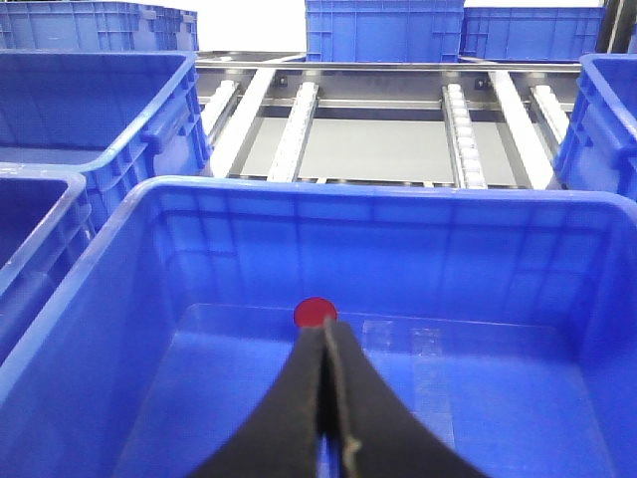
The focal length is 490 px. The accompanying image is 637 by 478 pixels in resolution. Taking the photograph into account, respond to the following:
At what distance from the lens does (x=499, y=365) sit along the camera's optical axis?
470mm

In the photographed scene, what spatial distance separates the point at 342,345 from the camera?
0.101 metres

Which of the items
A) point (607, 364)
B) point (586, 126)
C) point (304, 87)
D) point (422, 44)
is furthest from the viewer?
point (422, 44)

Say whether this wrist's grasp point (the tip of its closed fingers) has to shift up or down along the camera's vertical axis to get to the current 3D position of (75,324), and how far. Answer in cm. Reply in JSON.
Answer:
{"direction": "down", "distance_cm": 3.5}

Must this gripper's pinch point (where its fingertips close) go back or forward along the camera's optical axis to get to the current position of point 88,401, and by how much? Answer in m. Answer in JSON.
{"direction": "forward", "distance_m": 0.243}

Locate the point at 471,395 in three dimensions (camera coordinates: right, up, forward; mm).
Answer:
(141, -153, 448)

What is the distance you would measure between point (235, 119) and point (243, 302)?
0.441 metres

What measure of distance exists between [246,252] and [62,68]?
1.562 ft

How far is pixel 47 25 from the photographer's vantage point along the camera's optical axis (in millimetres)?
1420

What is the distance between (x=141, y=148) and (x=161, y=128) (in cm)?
4.3

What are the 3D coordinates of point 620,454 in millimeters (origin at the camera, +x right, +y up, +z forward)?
(236, -176, 381)

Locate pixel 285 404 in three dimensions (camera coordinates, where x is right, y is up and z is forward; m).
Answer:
(-0.005, -0.029, 0.080)

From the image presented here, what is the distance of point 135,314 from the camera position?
16.80 inches

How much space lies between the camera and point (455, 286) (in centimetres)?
47.9

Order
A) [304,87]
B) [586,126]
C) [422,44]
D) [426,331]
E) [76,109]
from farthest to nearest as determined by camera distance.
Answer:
[422,44], [304,87], [76,109], [586,126], [426,331]

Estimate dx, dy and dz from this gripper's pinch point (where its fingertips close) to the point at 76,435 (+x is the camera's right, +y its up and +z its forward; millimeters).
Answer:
(-171, -114, 231)

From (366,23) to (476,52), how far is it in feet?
1.662

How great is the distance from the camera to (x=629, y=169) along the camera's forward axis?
20.28 inches

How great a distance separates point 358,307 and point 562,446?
0.214 m

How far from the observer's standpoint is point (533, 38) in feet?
5.236

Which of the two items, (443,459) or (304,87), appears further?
(304,87)

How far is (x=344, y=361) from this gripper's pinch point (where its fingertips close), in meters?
0.024

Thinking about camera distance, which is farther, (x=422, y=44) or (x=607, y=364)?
(x=422, y=44)

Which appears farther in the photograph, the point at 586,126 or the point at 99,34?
the point at 99,34

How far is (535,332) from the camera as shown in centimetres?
49.6

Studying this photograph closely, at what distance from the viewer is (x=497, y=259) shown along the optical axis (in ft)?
1.484

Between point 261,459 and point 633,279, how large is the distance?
0.404m
